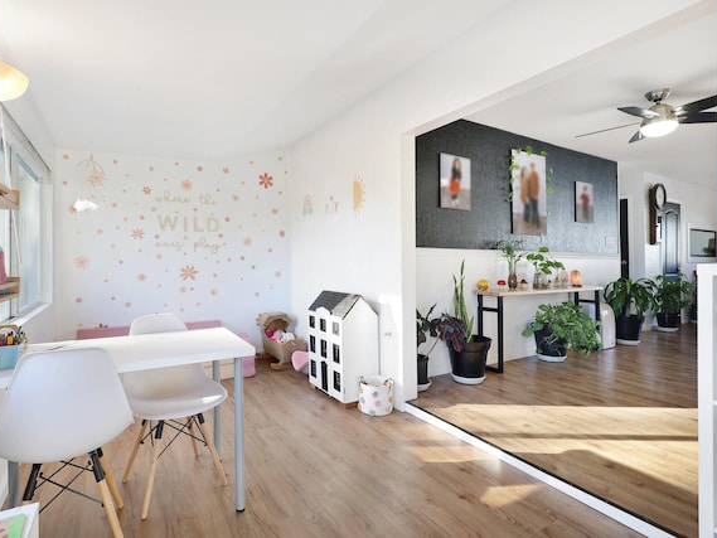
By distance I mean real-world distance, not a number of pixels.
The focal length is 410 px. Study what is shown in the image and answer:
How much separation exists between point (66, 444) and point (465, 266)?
3.29 meters

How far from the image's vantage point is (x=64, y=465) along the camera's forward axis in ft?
6.99

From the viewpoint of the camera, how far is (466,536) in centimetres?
165

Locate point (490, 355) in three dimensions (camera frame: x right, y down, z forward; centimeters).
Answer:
(130, 86, 410)

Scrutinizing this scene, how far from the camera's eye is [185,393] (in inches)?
77.0

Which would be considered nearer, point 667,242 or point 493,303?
point 493,303

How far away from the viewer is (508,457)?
223 cm

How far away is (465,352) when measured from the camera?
11.2 feet

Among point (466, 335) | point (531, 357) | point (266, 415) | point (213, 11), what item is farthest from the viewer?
point (531, 357)

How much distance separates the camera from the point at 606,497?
1855mm

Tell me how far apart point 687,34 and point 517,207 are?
78.8 inches

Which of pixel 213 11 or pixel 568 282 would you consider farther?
pixel 568 282

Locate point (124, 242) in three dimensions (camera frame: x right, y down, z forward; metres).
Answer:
(-2.26, -0.25, 3.88)

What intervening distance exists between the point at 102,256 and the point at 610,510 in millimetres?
4179

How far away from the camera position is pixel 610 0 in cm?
173

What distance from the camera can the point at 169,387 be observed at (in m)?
2.05

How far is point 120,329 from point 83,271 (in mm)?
630

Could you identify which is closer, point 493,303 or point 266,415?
point 266,415

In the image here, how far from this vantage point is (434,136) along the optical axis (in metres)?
3.67

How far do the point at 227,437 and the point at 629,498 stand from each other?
6.99ft

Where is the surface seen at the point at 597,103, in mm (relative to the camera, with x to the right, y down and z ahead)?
(1998, -1381, 3504)

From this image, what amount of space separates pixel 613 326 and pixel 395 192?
348 centimetres

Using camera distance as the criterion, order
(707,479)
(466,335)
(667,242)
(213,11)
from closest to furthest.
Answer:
(707,479) → (213,11) → (466,335) → (667,242)
